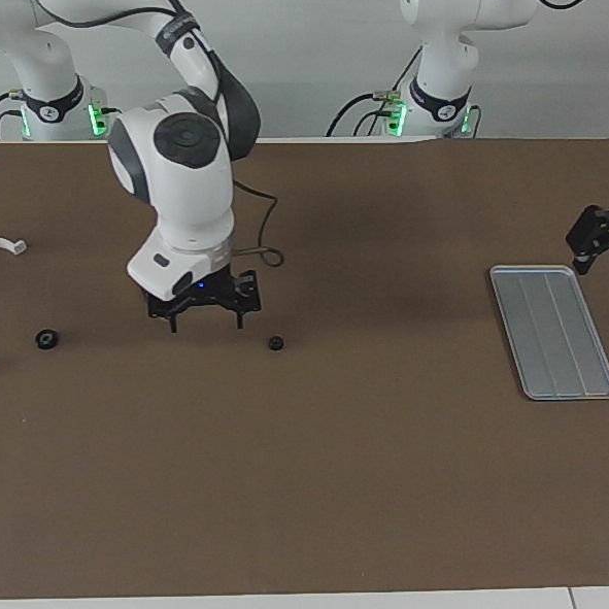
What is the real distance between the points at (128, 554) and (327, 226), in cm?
61.5
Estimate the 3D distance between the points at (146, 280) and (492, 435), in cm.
54.8
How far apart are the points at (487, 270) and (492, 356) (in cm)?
16.1
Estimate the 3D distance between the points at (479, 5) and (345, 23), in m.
0.687
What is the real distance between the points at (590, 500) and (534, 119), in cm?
152.9
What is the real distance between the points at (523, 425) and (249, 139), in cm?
57.2
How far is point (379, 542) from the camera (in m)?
0.819
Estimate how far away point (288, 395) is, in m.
0.934
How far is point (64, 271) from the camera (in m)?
1.057
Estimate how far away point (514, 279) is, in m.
1.053
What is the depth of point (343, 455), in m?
0.883
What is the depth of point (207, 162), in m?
0.626
